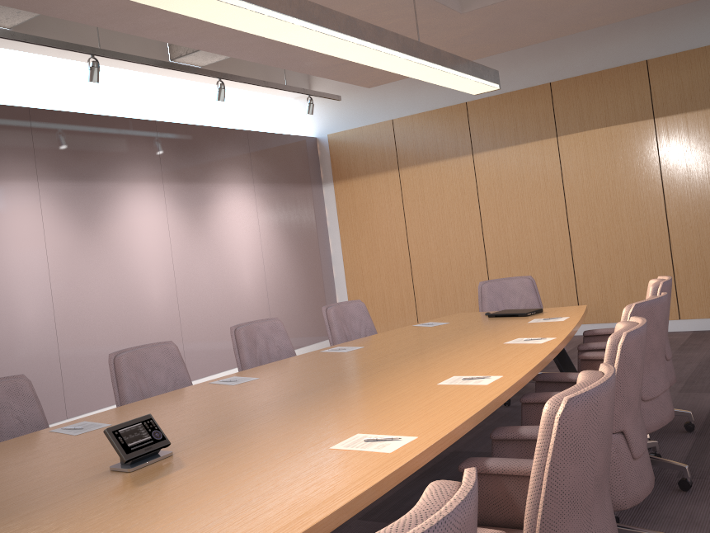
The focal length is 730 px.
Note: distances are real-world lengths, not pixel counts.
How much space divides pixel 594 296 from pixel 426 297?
2200 mm

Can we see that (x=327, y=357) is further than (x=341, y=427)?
Yes

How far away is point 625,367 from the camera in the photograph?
8.72ft

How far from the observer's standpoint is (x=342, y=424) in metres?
2.62

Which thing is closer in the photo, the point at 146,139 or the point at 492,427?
the point at 492,427

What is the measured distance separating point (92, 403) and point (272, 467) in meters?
5.36

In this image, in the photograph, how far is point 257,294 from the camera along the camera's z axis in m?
9.18

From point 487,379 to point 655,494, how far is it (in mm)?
1216

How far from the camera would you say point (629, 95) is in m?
8.30

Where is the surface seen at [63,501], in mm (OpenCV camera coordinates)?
(-839, 674, 2097)

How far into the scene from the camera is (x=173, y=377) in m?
4.32

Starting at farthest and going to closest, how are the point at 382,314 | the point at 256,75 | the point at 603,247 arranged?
the point at 382,314, the point at 256,75, the point at 603,247

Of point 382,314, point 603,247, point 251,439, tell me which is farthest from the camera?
point 382,314

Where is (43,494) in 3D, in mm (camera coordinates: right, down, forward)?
(-935, 684, 2187)

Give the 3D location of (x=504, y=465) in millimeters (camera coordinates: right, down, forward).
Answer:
(475, 634, 2365)

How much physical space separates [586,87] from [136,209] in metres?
5.29

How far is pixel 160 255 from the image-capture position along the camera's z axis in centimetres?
787

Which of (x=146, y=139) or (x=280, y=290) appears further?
(x=280, y=290)

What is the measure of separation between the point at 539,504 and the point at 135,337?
20.7 feet

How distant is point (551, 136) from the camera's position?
8808 millimetres

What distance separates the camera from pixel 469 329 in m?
4.78

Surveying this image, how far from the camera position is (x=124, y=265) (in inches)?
293

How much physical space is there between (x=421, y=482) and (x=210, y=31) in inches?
138
